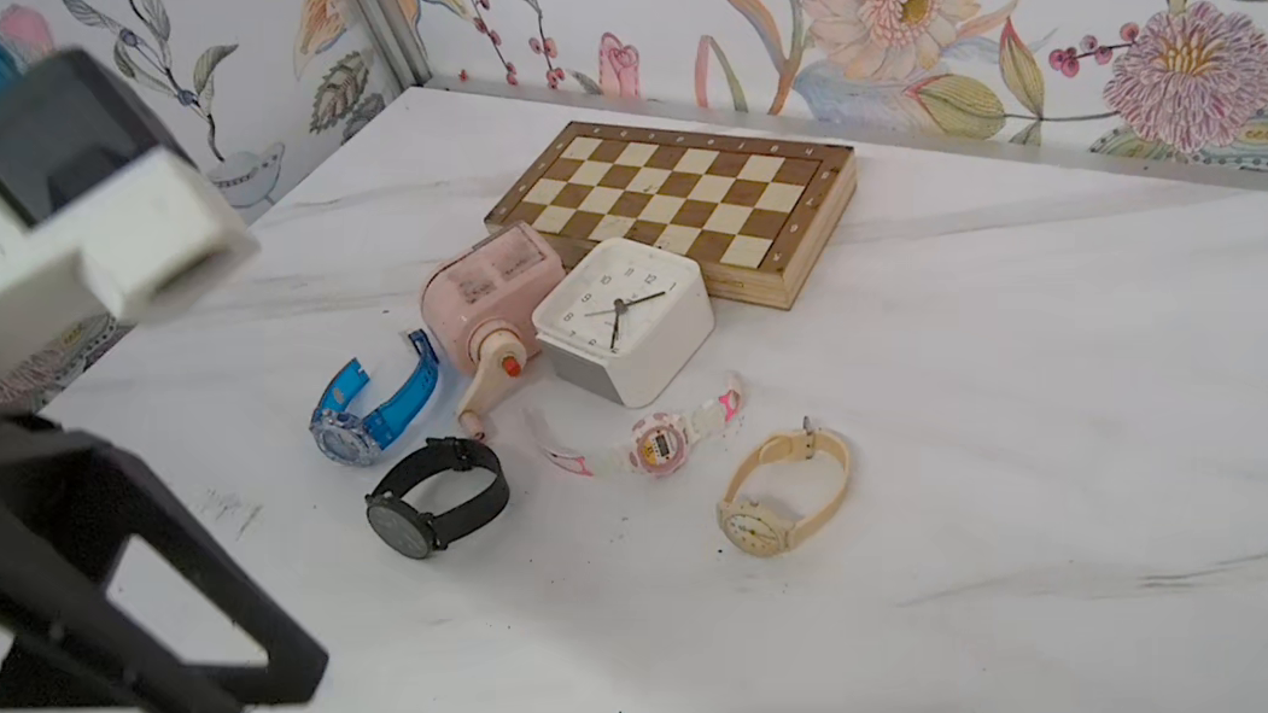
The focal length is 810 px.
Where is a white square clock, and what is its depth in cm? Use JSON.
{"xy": [626, 311], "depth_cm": 48.2}
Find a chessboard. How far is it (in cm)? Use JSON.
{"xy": [731, 200], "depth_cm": 53.6}
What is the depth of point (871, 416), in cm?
43.8
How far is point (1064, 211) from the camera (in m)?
0.497
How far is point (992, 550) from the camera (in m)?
0.374
